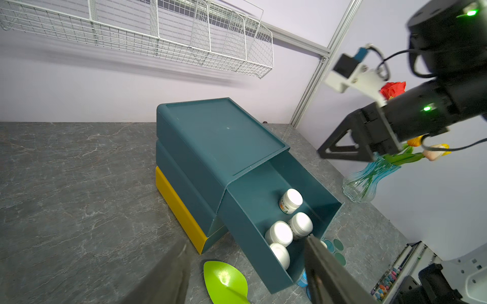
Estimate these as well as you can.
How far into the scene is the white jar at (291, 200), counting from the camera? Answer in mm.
About 303 mm
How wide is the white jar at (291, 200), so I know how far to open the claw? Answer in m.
About 0.043 m
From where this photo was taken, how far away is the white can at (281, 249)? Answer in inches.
About 9.5 in
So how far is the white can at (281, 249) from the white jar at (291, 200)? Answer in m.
About 0.085 m
